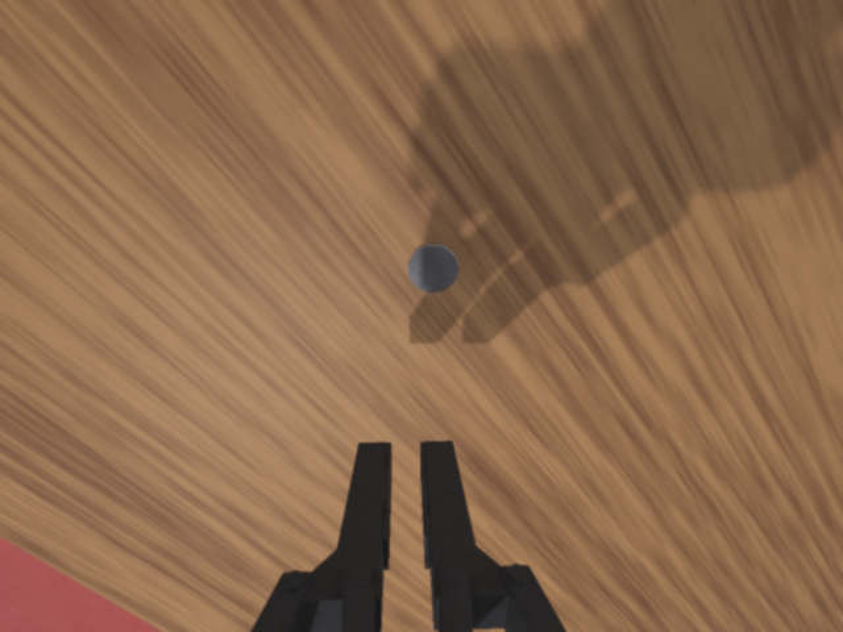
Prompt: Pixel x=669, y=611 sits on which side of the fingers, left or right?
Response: right

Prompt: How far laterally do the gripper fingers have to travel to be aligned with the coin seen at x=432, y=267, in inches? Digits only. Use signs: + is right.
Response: +0.4

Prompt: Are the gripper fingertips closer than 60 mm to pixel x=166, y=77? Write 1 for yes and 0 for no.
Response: 0

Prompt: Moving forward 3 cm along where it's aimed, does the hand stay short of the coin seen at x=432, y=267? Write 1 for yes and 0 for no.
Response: 1

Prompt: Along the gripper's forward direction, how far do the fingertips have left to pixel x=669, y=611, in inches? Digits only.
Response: 2.0

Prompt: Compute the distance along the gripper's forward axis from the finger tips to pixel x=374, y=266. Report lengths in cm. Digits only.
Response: 4.7

